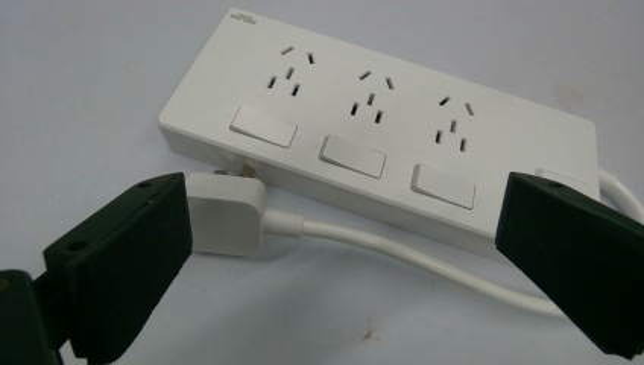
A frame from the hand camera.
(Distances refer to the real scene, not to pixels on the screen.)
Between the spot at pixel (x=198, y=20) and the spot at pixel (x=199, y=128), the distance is 10.3 centimetres.
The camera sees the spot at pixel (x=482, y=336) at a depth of 15.1 centimetres.
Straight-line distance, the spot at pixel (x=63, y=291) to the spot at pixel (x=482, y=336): 16.1 centimetres.
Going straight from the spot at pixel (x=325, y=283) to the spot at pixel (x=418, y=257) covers 4.4 centimetres.
